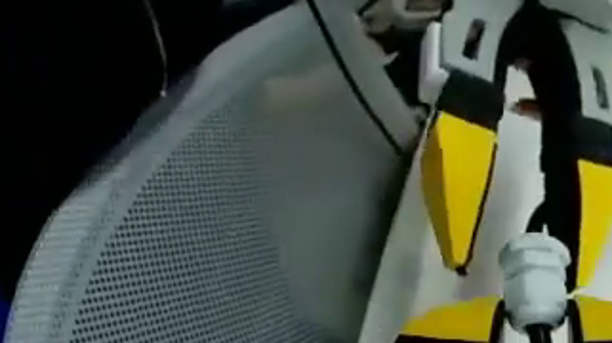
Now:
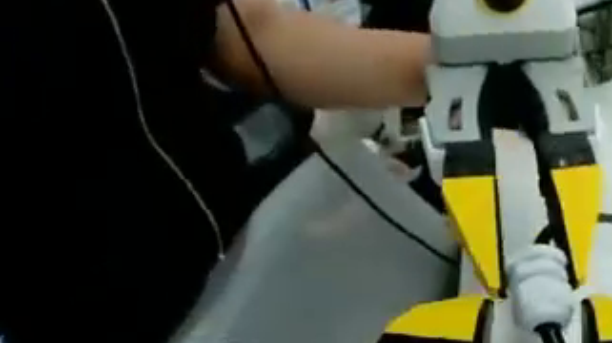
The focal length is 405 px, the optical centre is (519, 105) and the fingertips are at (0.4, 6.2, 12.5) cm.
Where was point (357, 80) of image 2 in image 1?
out of view
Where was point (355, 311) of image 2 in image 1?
[295, 186]
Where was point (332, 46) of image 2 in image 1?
out of view
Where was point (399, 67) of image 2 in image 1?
out of view
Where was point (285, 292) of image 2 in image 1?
[224, 149]
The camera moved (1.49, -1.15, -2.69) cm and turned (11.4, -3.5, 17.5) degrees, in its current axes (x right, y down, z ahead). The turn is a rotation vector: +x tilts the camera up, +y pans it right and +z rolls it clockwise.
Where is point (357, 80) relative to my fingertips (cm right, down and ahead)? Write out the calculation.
Same point in image 1: out of view, so can't triangulate
Estimated depth: about 31.5 cm
Right of the camera: about -13.3 cm
Down from the camera: about -2.0 cm
Offset = (right, down, depth) - fingertips = (-13.3, -2.0, 31.5) - (0.4, 6.2, 12.5) = (-13.7, -8.2, 19.0) cm
Between the fingers? no
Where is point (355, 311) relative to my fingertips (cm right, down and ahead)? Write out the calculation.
Same point in image 1: (295, 186)
Lens distortion: too large to triangulate
Estimated depth: about 25.7 cm
Right of the camera: about -12.2 cm
Down from the camera: about 15.5 cm
Offset = (right, down, depth) - fingertips = (-12.2, 15.5, 25.7) - (0.4, 6.2, 12.5) = (-12.6, 9.3, 13.2) cm
Between the fingers? no
